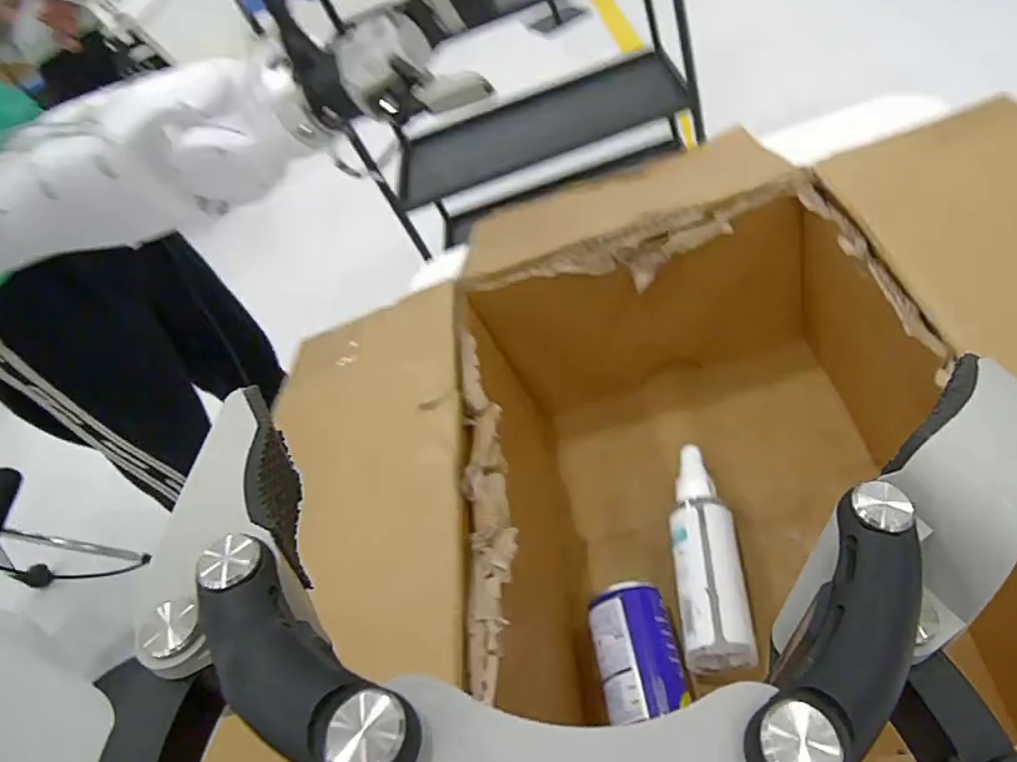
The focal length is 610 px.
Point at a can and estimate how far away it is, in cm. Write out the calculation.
Position in the image: (629, 646)
Endpoints: (597, 659), (676, 643)
Size in the image = sqrt((676 - 597)^2 + (659 - 643)^2) = 81 px
True size ≈ 4.4 cm
Depth = focal length * true size / size in the image = 610 * 4.4 / 81 = 33.1 cm
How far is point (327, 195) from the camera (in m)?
2.327
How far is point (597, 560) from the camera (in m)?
0.406
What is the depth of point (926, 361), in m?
0.266
